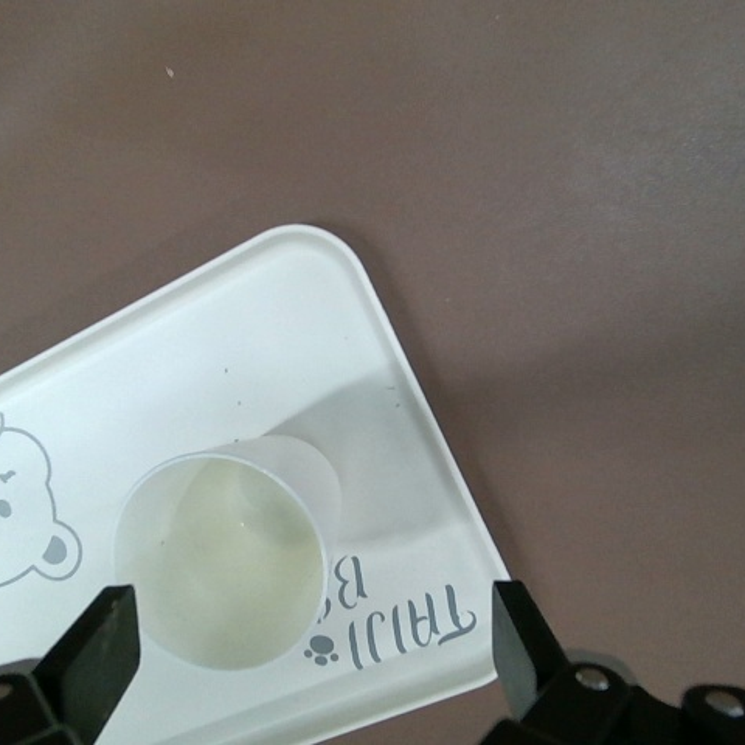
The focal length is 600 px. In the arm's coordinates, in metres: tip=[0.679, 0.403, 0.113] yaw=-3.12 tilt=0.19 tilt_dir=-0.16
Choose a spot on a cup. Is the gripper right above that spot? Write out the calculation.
Cup: at (228, 526)
Spot straight below the gripper: (373, 485)
Gap right in the image ≈ -0.064 m
Gap up in the image ≈ -0.017 m
Image right, in the arm's axes = (cos(yaw), sin(yaw)) = (cos(-3.12), sin(-3.12)) = (-1.000, -0.022)
Image up, in the arm's axes = (-sin(yaw), cos(yaw)) = (0.022, -1.000)
Move = gap right × image right + gap up × image up = -0.064 × (-1.000, -0.022) + (-0.017) × (0.022, -1.000) = (0.064, 0.018) m
Goal = tip + move = (0.679, 0.403) + (0.064, 0.018) = (0.743, 0.421) m
Length of the move = √(0.064² + 0.018²) = 0.066 m
Lined up (within 0.02 m)? 0.066 ≥ 0.02, so no
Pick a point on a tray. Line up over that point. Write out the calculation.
Tray: at (273, 340)
Spot straight below the gripper: (373, 485)
Gap right in the image ≈ -0.045 m
Gap up in the image ≈ 0.067 m
Image right, in the arm's axes = (cos(yaw), sin(yaw)) = (cos(-3.12), sin(-3.12)) = (-1.000, -0.022)
Image up, in the arm's axes = (-sin(yaw), cos(yaw)) = (0.022, -1.000)
Move = gap right × image right + gap up × image up = -0.045 × (-1.000, -0.022) + 0.067 × (0.022, -1.000) = (0.046, -0.066) m
Goal = tip + move = (0.679, 0.403) + (0.046, -0.066) = (0.725, 0.337) m
Length of the move = √(0.046² + (-0.066)²) = 0.080 m
Already lined up (within 0.02 m)? 0.080 ≥ 0.02, so no
